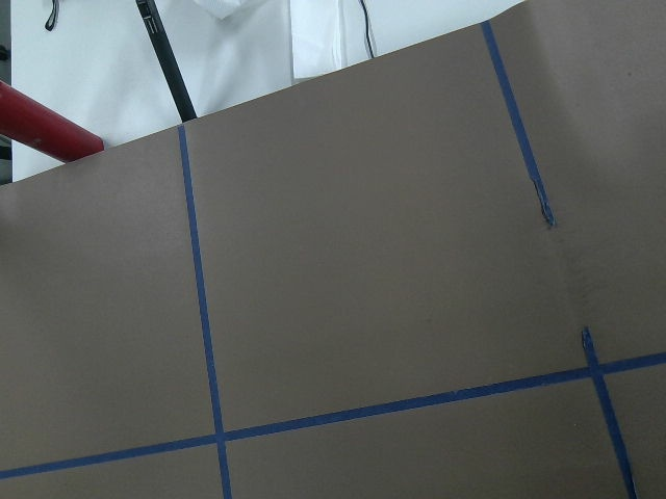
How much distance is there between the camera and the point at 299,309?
1.814ft

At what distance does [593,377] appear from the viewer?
462 millimetres

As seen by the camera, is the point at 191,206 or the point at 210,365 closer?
the point at 210,365

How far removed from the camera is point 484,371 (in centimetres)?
48.9

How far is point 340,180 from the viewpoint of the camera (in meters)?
0.57

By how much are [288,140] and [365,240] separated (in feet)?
0.53

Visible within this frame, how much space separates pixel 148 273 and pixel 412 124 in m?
0.38

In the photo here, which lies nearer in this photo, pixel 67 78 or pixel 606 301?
pixel 606 301

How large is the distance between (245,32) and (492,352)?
23.90 inches

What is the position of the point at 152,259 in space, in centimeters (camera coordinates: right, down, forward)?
(-23.1, 0.9, 61.7)

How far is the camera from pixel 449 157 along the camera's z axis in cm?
53.8

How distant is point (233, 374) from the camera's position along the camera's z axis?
0.56 meters

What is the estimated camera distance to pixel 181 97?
71.2 centimetres

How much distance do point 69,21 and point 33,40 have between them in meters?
0.08

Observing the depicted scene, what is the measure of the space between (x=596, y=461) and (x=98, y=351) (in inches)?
22.53

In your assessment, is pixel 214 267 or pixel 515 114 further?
pixel 214 267

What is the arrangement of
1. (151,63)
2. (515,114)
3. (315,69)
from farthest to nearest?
1. (151,63)
2. (315,69)
3. (515,114)

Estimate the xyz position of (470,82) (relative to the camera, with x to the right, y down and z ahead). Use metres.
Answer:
(0.155, -0.192, 0.547)

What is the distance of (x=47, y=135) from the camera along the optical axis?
696 mm

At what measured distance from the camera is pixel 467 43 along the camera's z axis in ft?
1.82

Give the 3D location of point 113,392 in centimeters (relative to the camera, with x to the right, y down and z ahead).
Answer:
(-27.1, 17.3, 59.7)

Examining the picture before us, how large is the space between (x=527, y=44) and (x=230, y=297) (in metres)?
0.45

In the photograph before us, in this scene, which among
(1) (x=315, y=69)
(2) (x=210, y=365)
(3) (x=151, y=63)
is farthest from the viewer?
(3) (x=151, y=63)
